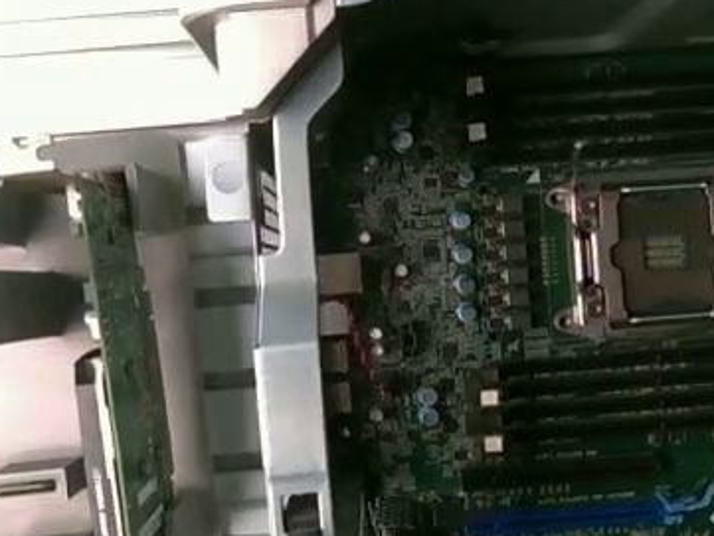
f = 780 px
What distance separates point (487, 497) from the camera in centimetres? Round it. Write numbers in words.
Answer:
Thirty-five centimetres
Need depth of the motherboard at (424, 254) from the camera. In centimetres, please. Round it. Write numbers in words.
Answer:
Thirty-five centimetres
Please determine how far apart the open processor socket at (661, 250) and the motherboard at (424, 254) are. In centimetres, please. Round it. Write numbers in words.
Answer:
Eleven centimetres
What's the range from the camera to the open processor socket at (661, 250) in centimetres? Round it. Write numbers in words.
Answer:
Thirty-five centimetres
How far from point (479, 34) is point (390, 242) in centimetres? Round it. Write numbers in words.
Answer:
Ten centimetres
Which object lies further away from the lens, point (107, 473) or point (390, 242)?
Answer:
Point (390, 242)
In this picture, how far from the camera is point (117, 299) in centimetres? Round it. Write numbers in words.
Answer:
Thirty-one centimetres
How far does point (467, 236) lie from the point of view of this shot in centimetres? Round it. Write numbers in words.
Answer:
Thirty-five centimetres
